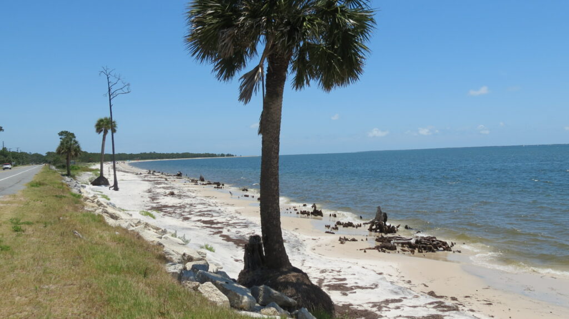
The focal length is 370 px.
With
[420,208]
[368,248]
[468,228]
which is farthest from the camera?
[420,208]

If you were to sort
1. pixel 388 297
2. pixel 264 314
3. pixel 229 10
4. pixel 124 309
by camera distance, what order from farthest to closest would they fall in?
pixel 388 297 → pixel 229 10 → pixel 264 314 → pixel 124 309

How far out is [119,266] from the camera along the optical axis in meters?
6.44

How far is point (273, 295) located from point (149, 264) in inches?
93.1

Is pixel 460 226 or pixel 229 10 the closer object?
pixel 229 10

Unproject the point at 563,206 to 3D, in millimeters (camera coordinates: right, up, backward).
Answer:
(19097, -3237, -25469)

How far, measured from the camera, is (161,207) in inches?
1059

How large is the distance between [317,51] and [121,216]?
11550mm

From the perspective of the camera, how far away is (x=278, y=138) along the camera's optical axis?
8141mm

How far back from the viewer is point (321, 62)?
816 cm

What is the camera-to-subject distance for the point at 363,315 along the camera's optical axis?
8.20m

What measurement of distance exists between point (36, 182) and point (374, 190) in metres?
29.0

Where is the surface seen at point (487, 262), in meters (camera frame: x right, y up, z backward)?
(7.58, -3.84, -13.87)

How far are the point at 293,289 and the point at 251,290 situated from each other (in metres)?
0.86

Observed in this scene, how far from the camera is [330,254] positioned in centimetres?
1467

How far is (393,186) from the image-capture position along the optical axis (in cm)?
4212

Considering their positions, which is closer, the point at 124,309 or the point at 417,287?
the point at 124,309

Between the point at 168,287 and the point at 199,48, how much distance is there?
5173 millimetres

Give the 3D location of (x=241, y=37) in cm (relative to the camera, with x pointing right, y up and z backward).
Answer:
(-90, 260, -789)

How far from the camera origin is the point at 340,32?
309 inches

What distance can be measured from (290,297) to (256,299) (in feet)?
2.54

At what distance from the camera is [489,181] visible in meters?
44.7
